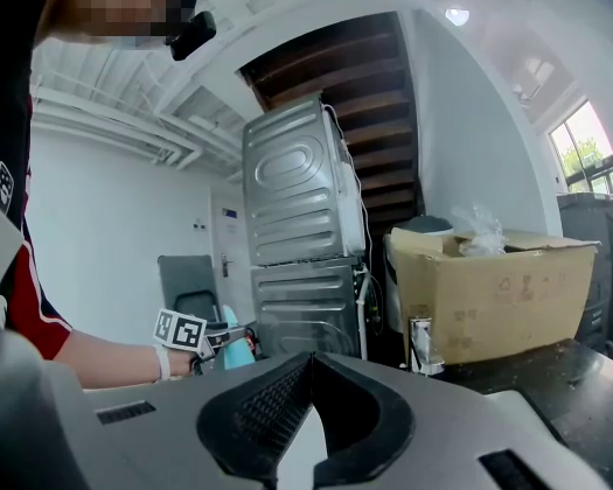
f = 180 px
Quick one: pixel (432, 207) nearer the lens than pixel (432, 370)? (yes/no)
No.
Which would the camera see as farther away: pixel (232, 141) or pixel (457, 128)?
Pixel (232, 141).
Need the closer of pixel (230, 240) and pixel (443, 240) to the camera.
Pixel (443, 240).
